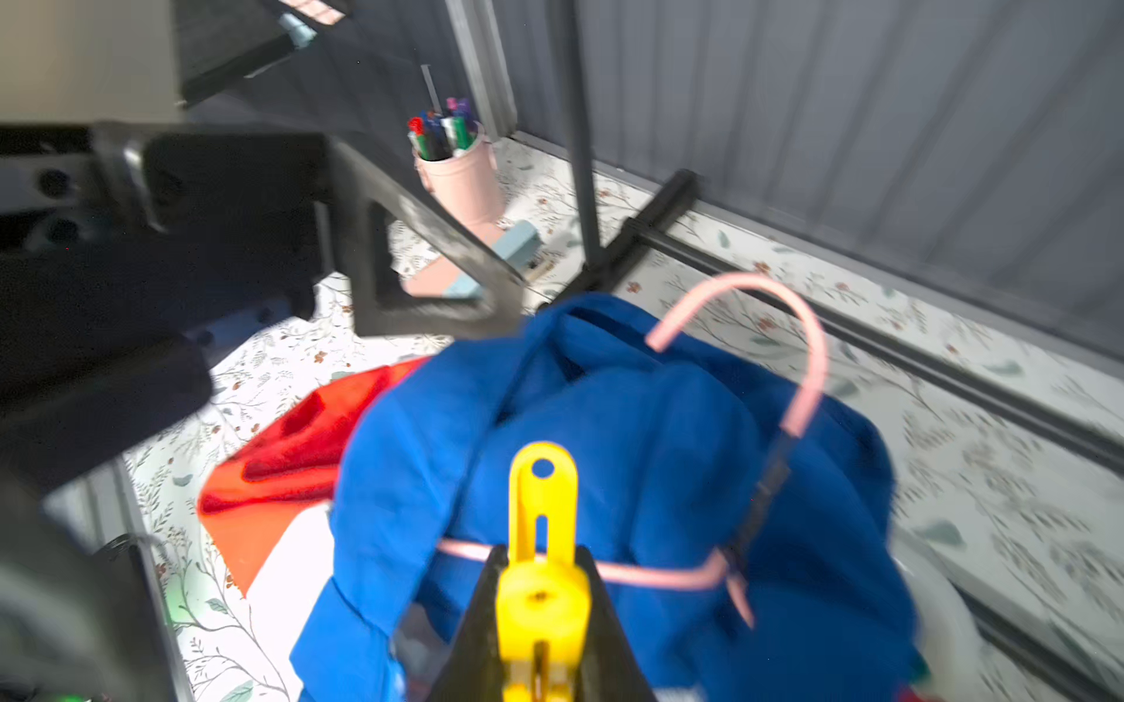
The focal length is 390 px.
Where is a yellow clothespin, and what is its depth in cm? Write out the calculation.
Position in the image: (544, 588)
Endpoints: (503, 572), (584, 572)
Span in pixels = 584 - 503 = 81 px
Actual span ≈ 1.3 cm
Distance = focal length * actual span / span in pixels = 390 * 1.3 / 81 = 6.3 cm
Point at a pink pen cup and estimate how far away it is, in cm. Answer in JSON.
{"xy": [458, 179], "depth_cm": 51.6}
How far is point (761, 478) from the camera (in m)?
0.148
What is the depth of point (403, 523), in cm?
15.7
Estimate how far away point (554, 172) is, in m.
0.630
